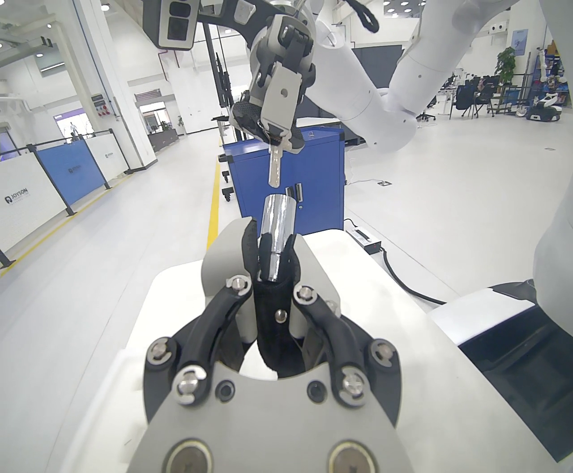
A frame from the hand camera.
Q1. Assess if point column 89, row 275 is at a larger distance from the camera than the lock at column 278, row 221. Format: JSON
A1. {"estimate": true}

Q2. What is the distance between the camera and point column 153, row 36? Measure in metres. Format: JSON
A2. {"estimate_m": 0.158}

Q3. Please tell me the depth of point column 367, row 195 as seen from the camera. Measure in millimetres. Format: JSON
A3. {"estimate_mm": 2416}

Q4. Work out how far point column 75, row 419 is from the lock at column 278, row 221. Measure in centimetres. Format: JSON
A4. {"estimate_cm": 139.7}

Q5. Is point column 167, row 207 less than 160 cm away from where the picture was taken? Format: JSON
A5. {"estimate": false}

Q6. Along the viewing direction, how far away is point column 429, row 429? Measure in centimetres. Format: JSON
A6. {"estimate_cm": 25.0}

